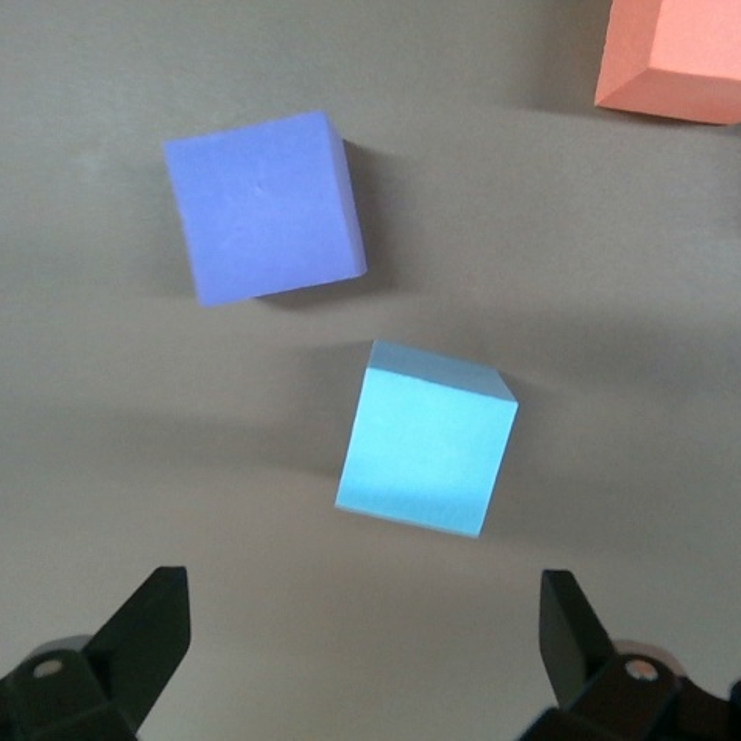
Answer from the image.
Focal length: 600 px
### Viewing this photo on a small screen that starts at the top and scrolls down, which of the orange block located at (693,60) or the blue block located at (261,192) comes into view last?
the blue block

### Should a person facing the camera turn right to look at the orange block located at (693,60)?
no

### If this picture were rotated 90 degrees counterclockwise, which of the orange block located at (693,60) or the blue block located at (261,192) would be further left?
the orange block

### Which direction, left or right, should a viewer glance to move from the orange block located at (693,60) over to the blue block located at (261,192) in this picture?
left

